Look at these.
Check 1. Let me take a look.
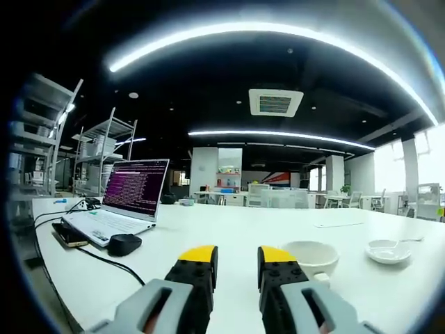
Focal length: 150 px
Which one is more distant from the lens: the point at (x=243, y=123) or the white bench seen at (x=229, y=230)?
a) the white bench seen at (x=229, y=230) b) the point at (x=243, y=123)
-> b
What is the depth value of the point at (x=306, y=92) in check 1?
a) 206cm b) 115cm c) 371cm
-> a
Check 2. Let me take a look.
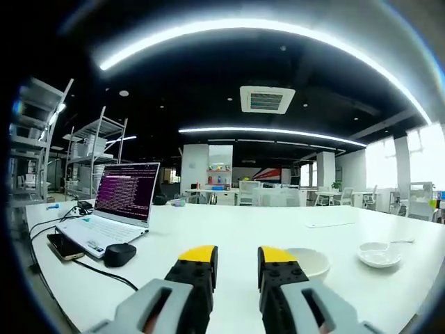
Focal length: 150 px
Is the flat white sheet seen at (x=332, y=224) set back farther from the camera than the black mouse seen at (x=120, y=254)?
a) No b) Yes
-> b
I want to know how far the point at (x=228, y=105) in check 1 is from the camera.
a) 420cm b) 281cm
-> b
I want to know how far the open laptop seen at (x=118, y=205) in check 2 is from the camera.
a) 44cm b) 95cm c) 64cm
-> a
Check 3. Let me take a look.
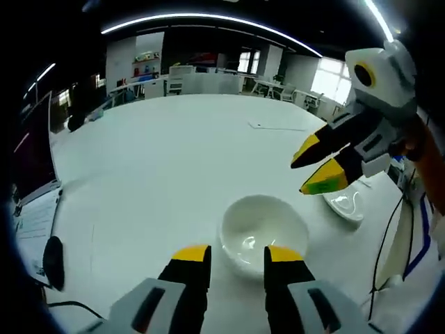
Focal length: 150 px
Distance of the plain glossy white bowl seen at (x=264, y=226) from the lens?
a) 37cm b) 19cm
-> b
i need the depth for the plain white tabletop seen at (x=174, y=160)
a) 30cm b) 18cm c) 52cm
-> a
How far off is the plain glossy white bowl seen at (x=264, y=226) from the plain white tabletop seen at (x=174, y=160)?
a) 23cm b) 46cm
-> a
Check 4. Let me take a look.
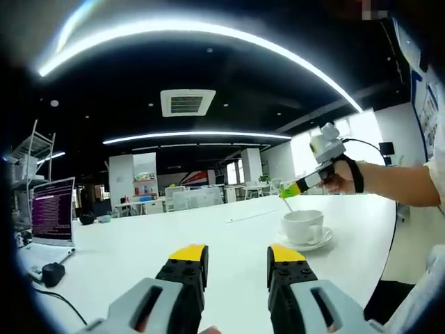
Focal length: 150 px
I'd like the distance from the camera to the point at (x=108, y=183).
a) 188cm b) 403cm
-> b
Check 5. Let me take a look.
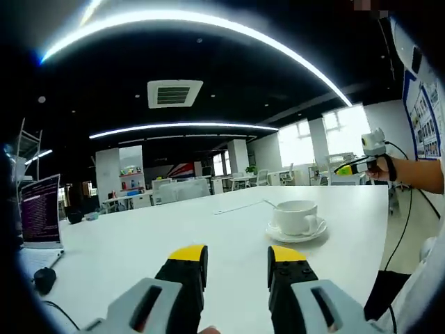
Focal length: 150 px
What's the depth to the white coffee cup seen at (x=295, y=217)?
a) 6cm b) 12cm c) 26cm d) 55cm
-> c
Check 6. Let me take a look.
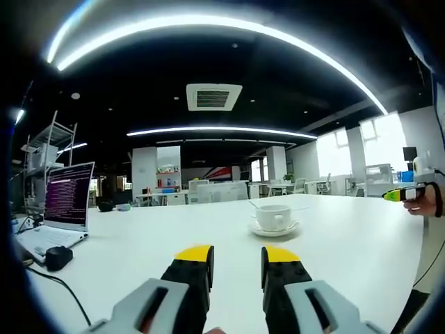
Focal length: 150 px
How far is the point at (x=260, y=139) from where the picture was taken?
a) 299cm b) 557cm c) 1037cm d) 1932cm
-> b
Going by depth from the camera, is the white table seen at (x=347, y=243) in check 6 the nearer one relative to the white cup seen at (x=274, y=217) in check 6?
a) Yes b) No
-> a
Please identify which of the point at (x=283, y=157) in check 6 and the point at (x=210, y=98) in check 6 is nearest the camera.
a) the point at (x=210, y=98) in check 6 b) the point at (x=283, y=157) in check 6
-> a
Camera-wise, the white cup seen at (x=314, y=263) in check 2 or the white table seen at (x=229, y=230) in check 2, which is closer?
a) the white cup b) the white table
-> a
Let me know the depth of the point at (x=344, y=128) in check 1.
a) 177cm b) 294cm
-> b
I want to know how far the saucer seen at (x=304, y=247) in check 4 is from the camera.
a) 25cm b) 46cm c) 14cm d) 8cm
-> a
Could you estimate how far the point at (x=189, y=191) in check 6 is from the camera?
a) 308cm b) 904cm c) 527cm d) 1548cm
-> a
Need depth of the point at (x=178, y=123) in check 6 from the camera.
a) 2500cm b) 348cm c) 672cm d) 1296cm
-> b
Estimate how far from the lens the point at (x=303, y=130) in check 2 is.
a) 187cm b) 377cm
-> b
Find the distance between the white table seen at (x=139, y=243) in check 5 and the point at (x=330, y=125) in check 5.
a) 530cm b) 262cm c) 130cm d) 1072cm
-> a
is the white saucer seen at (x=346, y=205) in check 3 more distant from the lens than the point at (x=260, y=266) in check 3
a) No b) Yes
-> b
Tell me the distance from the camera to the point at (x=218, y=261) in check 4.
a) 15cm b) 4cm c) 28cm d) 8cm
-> c
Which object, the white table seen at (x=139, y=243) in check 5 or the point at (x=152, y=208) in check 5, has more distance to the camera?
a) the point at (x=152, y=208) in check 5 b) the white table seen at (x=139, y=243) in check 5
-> a
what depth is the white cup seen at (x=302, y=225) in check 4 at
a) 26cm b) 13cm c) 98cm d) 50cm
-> a
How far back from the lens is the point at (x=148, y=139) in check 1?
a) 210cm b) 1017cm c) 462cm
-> c
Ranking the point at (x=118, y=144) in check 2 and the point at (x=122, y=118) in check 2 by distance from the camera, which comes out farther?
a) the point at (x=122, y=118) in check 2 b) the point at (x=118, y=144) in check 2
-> b
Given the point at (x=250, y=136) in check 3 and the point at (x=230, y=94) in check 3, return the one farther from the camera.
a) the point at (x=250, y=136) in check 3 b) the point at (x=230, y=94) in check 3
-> b
